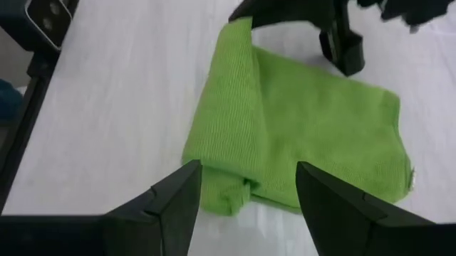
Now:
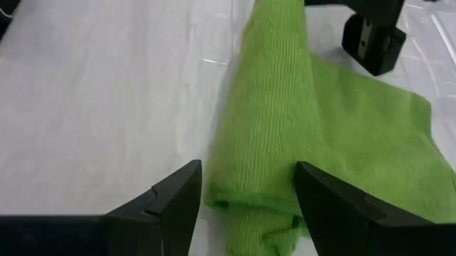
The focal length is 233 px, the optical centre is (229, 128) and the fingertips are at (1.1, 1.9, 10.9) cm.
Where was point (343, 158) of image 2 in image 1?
[307, 146]
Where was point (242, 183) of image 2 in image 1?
[208, 154]
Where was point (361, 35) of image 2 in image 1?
[329, 43]
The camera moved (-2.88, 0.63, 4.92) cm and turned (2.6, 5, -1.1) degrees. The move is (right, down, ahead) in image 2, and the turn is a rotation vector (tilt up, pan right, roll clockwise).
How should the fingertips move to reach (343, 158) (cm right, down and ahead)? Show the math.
Same point in image 1: (307, 146)
Lens distortion: small
Without the rotation = (307, 146) rotated by (-2.6, -5, 1.1) degrees = (285, 157)
Shift in x = 285 - 343 = -58 px
Pixels from centre = 285 - 229 = 56 px
Depth = (focal length · move right - pixels from centre · move ahead) / shift = (233 · (-2.88) - 56 · 4.92) / (-58) = (-671.04 - 275.52) / (-58) = -946.56 / (-58) = 16.3 cm
Right of the camera = (x - centre x) · depth / focal length = (343 - 229) · 16.3 / 233 = 8.0 cm
Down from the camera = (y - centre y) · depth / focal length = (158 - 128) · 16.3 / 233 = 2.1 cm
From the fingertips = (right, down, depth) - fingertips = (8.0, 2.1, 16.3) - (1.1, 1.9, 10.9) = (6.9, 0.2, 5.4) cm
Would the fingertips close on that exact spot? no
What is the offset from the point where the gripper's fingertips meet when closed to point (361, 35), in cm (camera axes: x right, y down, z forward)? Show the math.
Same point in image 1: (329, 43)
Lens distortion: small
Without the rotation = (329, 43) rotated by (-2.6, -5, 1.1) degrees = (306, 59)
Shift in x = 306 - 361 = -55 px
Pixels from centre = 306 - 229 = 77 px
Depth = (focal length · move right - pixels from centre · move ahead) / shift = (233 · (-2.88) - 77 · 4.92) / (-55) = (-671.04 - 378.84) / (-55) = -1049.88 / (-55) = 19.1 cm
Right of the camera ≈ 11.0 cm
Down from the camera ≈ -7.7 cm
From the fingertips = (right, down, depth) - fingertips = (11.0, -7.7, 19.1) - (1.1, 1.9, 10.9) = (9.9, -9.6, 8.2) cm
Would the fingertips close on that exact spot? no
